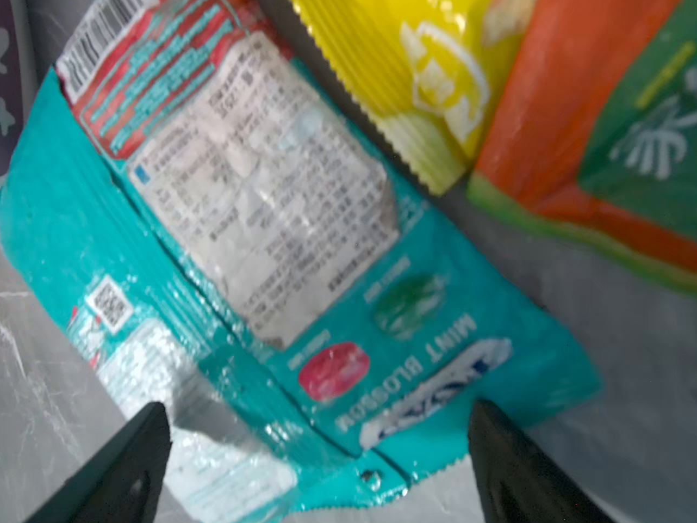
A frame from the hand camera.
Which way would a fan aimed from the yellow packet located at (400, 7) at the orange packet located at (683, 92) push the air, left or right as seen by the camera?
Right

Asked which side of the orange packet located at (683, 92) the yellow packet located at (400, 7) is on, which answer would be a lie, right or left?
Right

